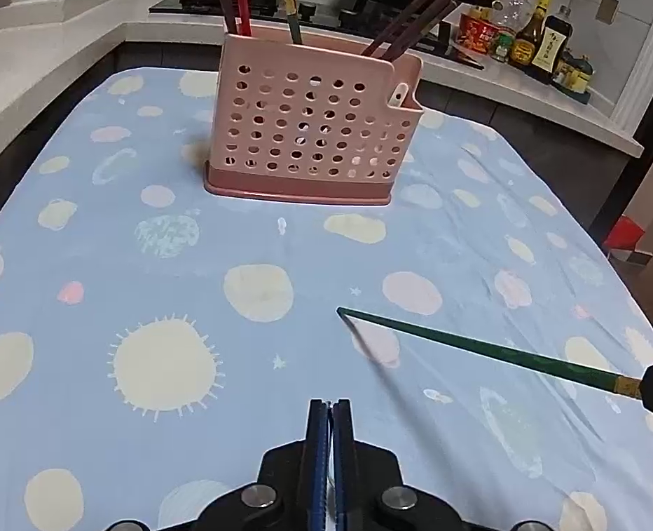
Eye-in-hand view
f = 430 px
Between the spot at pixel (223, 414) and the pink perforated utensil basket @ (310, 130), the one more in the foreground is the spot at pixel (223, 414).
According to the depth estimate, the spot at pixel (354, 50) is 36.6 centimeters from the camera.
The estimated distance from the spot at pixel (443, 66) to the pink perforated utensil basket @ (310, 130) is 58.6 centimeters.
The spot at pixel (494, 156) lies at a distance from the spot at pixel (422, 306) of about 40.0 centimeters.
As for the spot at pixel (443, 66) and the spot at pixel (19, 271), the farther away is the spot at pixel (443, 66).
